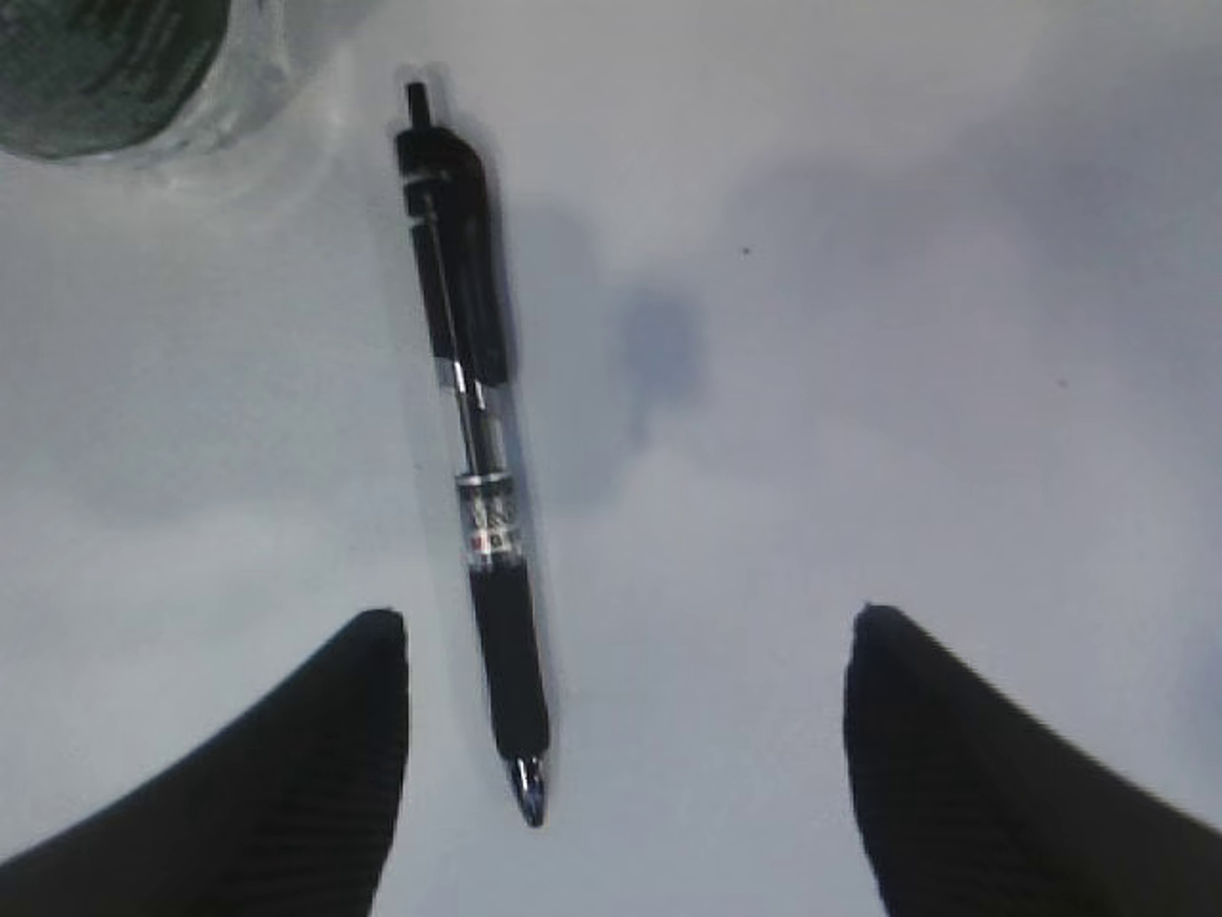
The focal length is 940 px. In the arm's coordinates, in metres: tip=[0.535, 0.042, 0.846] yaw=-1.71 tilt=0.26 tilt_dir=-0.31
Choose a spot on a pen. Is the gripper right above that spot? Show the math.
Pen: at (440, 167)
Going straight down, the gripper lands at: (608, 544)
Gap right in the picture: about -0.032 m
Gap up in the picture: about 0.073 m
Picture right, in the arm's axes = (cos(yaw), sin(yaw)) = (cos(-1.71), sin(-1.71)) = (-0.139, -0.990)
Picture up, in the arm's axes = (-sin(yaw), cos(yaw)) = (0.990, -0.139)
Move = gap right * picture right + gap up * picture up = -0.032 * (-0.139, -0.990) + 0.073 * (0.990, -0.139) = (0.077, 0.022) m
New position = tip + move = (0.535, 0.042) + (0.077, 0.022) = (0.612, 0.064) m
Length of the move = sqrt(0.077^2 + 0.022^2) = 0.080 m
Lined up (within 0.02 m)? 0.080 >= 0.02, so no
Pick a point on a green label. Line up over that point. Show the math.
Green label: at (96, 71)
Going straight down, the gripper lands at: (608, 544)
Gap right in the picture: about -0.074 m
Gap up in the picture: about 0.079 m
Picture right, in the arm's axes = (cos(yaw), sin(yaw)) = (cos(-1.71), sin(-1.71)) = (-0.139, -0.990)
Picture up, in the arm's axes = (-sin(yaw), cos(yaw)) = (0.990, -0.139)
Move = gap right * picture right + gap up * picture up = -0.074 * (-0.139, -0.990) + 0.079 * (0.990, -0.139) = (0.088, 0.062) m
New position = tip + move = (0.535, 0.042) + (0.088, 0.062) = (0.623, 0.104) m
Length of the move = sqrt(0.088^2 + 0.062^2) = 0.108 m
Lined up before moving (within 0.02 m)? 0.108 >= 0.02, so no
